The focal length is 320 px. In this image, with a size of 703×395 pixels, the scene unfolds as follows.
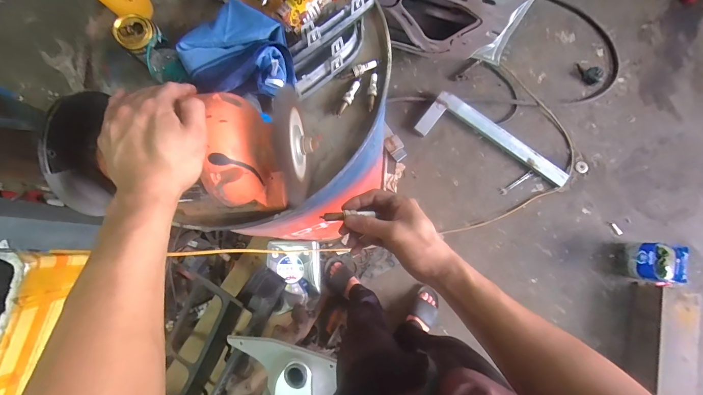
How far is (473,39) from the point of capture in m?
1.149

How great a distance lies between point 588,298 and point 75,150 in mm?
1678

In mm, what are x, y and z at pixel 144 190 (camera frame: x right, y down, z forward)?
(-195, -6, 301)

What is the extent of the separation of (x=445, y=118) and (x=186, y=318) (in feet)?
4.667

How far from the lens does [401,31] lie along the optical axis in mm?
1450

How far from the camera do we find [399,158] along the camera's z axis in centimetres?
144.7

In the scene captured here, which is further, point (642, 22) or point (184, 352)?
point (642, 22)

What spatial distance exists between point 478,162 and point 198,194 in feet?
4.357

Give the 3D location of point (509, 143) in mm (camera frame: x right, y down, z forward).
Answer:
(693, -236, 1404)

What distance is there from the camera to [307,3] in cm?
52.7

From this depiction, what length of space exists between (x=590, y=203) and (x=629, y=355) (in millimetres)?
620

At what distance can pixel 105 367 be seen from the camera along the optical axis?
224 millimetres

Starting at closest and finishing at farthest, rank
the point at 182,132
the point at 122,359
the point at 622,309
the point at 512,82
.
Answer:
the point at 122,359 < the point at 182,132 < the point at 622,309 < the point at 512,82

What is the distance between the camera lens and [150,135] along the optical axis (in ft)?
1.026

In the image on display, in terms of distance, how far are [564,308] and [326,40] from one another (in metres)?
1.400

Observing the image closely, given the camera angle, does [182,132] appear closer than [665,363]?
Yes

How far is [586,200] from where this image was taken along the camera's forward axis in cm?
138.3

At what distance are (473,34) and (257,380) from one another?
1418 mm

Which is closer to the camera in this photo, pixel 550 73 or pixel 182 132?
pixel 182 132

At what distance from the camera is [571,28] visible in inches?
61.26

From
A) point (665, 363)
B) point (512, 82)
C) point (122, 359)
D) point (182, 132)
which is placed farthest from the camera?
point (512, 82)

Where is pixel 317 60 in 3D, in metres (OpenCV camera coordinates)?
(-0.058, -0.230, 0.535)

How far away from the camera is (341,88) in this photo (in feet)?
1.830
